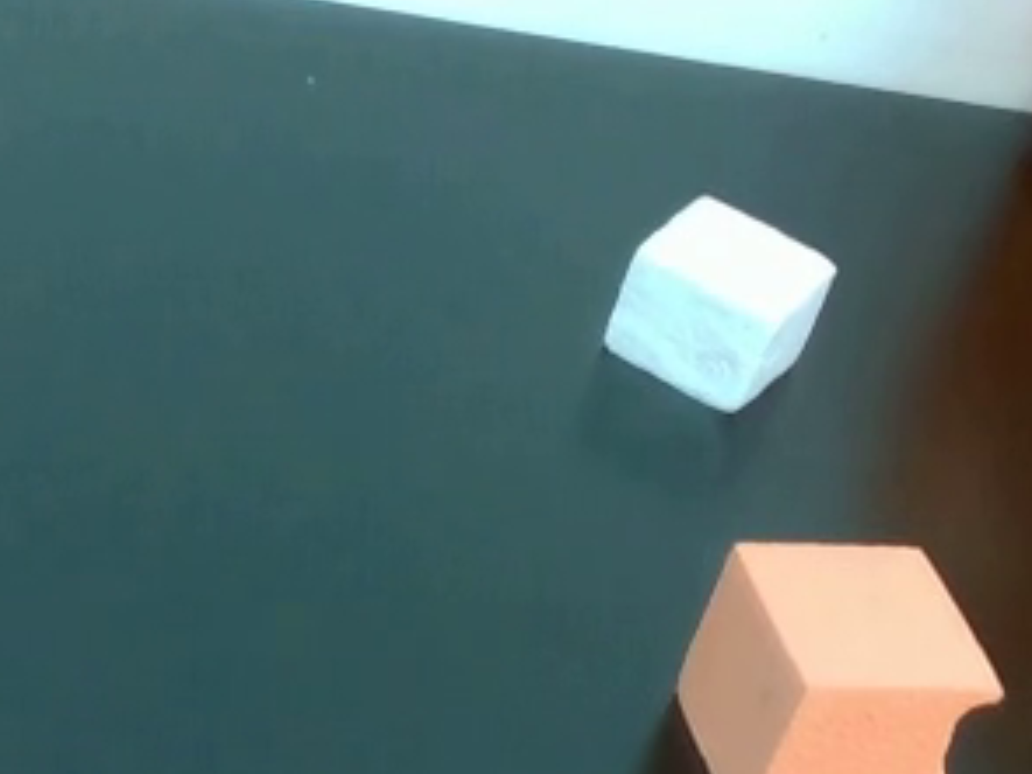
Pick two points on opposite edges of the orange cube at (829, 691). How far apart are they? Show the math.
Actual size ≈ 5.8 cm
Edges: (676, 691), (1002, 691)
Size in the image = 1002 − 676 = 326 px
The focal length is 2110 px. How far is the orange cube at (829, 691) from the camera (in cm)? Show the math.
Distance from the camera = focal length × actual size ÷ size in the image = 2110 × 5.8 ÷ 326 = 37.5 cm
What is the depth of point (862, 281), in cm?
52.8
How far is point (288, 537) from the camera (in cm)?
41.1
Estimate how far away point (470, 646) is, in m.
0.395
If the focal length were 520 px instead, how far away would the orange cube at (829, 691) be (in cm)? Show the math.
Distance from the camera = focal length × actual size ÷ size in the image = 520 × 5.8 ÷ 326 = 9.3 cm
